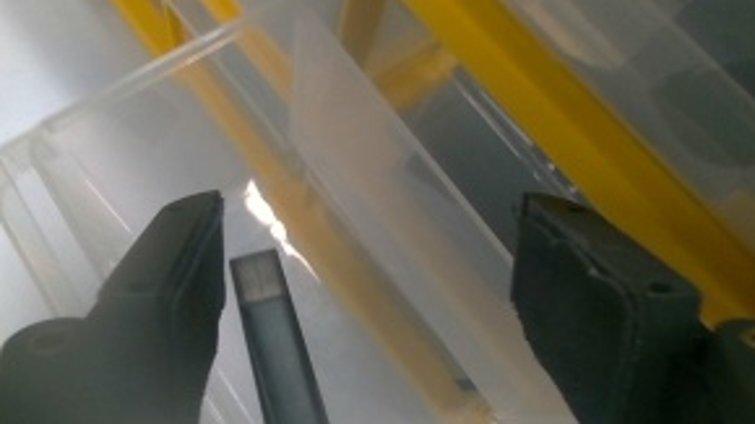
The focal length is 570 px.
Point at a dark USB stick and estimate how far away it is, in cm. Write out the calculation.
Pixel: (279, 355)
Edge pixels: (250, 361), (306, 347)
Apparent span = sqrt((306 - 250)^2 + (361 - 347)^2) = 58 px
Actual span: about 1.7 cm
Distance from the camera = focal length * actual span / apparent span = 570 * 1.7 / 58 = 16.7 cm
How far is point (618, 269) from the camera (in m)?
0.075
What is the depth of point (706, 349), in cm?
6.7
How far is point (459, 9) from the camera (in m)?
0.114
